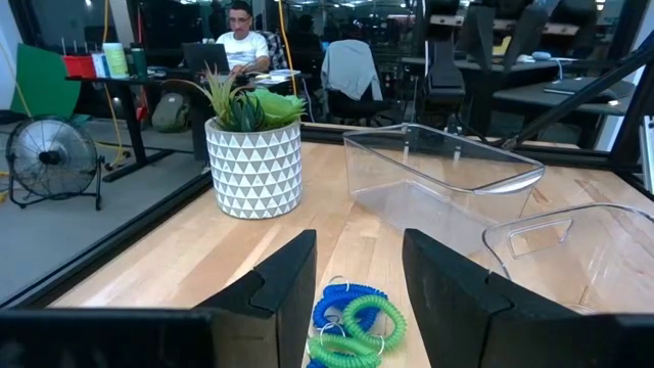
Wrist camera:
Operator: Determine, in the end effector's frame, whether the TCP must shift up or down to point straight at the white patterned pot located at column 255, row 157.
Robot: Down
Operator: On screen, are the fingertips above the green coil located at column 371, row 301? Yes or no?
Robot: Yes
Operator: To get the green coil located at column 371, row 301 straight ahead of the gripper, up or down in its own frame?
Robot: Down
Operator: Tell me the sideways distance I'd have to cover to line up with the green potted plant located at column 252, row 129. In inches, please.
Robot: 4.3 inches left
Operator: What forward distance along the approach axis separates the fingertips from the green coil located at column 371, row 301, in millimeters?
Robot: Around 148 millimeters
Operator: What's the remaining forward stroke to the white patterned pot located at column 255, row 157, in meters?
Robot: Around 0.316 meters
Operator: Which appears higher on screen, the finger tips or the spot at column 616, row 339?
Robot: The finger tips
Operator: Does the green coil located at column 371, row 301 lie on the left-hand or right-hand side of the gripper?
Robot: Right
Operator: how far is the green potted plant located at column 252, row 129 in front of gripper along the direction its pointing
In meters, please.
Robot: Around 0.325 meters
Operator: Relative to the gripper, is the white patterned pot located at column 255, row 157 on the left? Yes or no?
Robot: Yes
